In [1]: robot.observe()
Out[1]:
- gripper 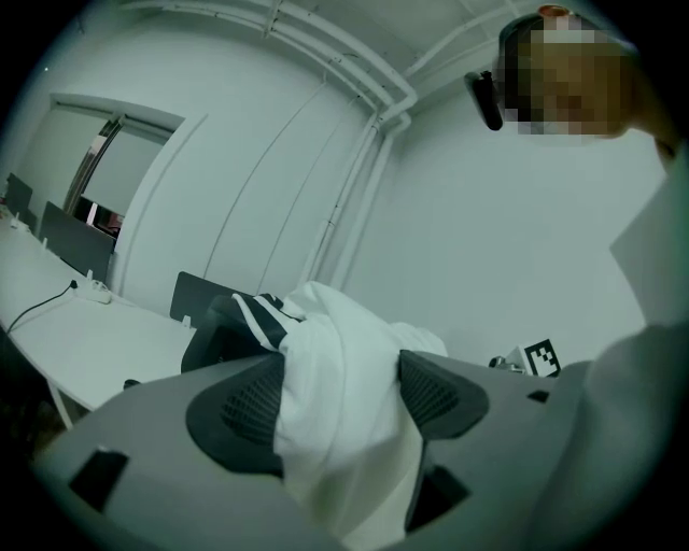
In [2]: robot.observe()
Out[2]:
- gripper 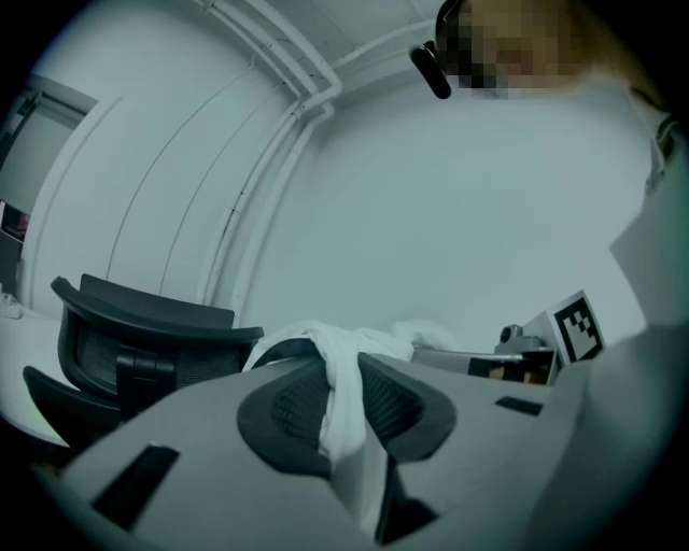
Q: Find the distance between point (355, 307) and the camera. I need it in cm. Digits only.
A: 74.6
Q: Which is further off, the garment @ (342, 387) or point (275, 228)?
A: point (275, 228)
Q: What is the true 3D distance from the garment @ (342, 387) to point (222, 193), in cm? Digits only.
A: 113.7
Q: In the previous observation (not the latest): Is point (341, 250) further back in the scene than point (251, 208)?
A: Yes
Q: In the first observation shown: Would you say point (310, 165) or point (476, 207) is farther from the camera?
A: point (310, 165)
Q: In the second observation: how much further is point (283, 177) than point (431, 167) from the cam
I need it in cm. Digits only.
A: 31.0
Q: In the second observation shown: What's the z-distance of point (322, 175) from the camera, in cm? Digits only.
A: 119.2
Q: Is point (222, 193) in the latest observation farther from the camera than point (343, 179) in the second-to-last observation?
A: No
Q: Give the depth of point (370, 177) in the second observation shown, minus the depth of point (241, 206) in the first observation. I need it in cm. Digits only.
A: 16.4
